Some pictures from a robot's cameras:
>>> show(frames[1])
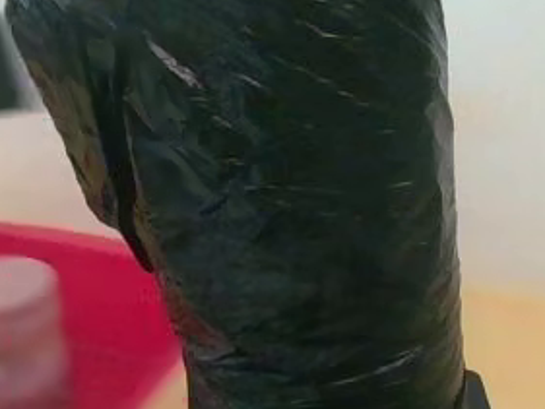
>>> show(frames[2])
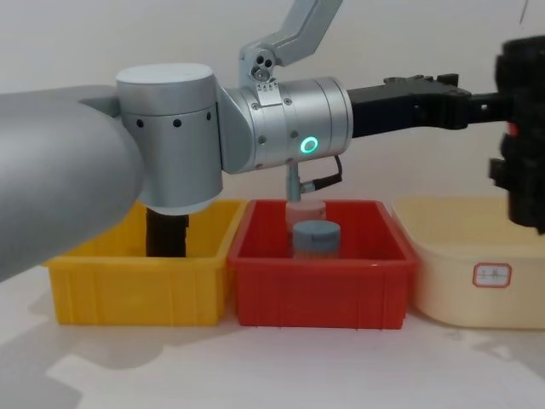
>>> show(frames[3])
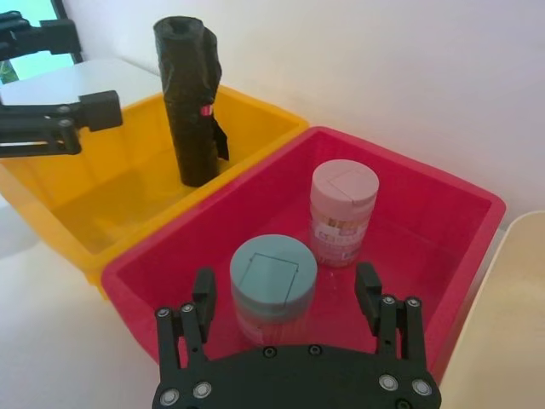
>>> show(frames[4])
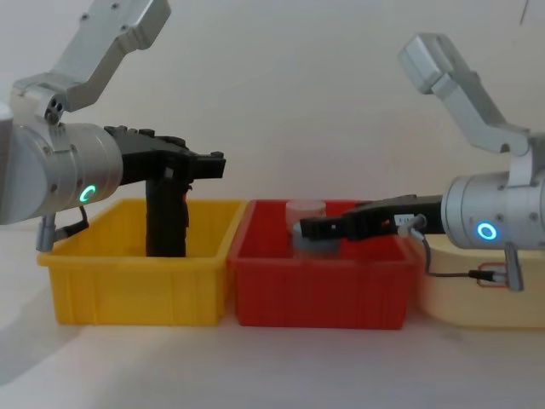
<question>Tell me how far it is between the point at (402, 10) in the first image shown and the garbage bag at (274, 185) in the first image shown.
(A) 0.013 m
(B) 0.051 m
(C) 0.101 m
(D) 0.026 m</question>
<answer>D</answer>
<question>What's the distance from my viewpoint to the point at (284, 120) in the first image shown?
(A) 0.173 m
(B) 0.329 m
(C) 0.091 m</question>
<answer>C</answer>
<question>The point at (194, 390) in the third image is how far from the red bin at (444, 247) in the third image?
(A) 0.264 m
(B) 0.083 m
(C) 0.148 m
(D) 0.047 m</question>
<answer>A</answer>
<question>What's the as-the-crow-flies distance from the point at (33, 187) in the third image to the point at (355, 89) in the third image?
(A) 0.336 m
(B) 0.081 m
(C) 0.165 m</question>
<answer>A</answer>
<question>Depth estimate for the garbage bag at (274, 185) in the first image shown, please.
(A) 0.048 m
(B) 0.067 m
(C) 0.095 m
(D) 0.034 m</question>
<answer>C</answer>
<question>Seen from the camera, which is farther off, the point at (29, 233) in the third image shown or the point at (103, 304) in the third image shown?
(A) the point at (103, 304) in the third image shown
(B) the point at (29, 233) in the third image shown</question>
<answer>B</answer>
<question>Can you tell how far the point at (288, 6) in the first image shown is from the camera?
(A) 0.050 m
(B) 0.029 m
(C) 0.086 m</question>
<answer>C</answer>
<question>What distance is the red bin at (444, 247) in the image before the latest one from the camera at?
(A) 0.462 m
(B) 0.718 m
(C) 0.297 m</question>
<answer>C</answer>
